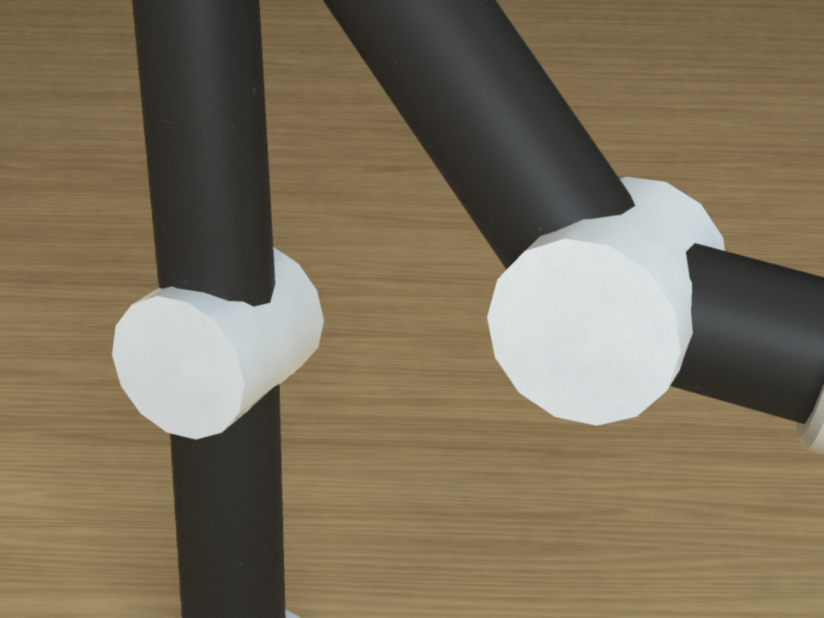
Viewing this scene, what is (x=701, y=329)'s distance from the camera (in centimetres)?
42.4

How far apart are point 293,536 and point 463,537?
9.9cm

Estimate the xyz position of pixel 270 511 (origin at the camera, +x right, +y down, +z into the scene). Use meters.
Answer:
(-0.062, 0.089, 0.595)

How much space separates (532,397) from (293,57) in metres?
1.504

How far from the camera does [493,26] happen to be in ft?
1.447

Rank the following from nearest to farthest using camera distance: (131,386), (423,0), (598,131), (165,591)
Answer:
(423,0)
(131,386)
(165,591)
(598,131)

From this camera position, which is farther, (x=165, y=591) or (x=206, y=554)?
(x=165, y=591)

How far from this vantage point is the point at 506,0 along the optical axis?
227.6 centimetres

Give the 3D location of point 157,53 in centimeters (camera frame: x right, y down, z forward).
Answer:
(-9.5, -9.5, 50.7)

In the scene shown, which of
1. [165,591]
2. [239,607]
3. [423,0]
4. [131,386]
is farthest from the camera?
[165,591]

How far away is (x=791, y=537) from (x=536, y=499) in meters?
0.151

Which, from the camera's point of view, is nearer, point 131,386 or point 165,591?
point 131,386

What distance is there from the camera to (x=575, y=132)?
0.441 m

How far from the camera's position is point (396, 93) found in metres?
0.450

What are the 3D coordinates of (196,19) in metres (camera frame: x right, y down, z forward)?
(-0.079, -0.107, 0.500)

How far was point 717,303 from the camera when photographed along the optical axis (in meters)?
0.424

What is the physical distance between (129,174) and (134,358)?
0.875 m

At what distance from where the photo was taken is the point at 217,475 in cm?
57.5

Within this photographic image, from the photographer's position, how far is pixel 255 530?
59.1cm

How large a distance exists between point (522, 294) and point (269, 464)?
0.654 feet

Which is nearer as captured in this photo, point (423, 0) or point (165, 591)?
point (423, 0)

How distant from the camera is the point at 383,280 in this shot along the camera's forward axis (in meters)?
1.148

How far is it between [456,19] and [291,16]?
1.742m
